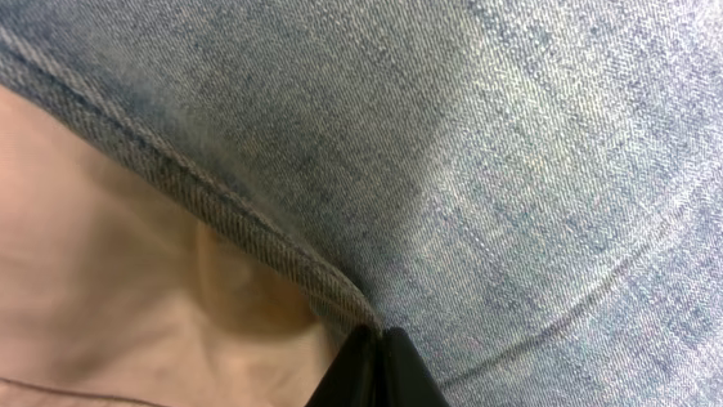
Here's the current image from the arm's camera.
Prompt: Say the depth of pixel (153, 343). (in inches) Return JSON.
Response: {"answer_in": 4.3}

Prompt: Give me the depth of pixel (327, 380). (in inches) Return JSON.
Response: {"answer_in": 2.7}

Prompt: Can you tell how far pixel (146, 25) is from the camera? (in inches) Return JSON.
Response: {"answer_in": 3.3}

Prompt: Tell me the distance from the viewpoint to pixel (369, 151). (in inches) Return JSON.
Response: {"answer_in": 3.5}

Prompt: Of pixel (467, 18) and pixel (80, 305), which lies nearer to the camera? Return JSON.
Response: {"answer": "pixel (467, 18)"}

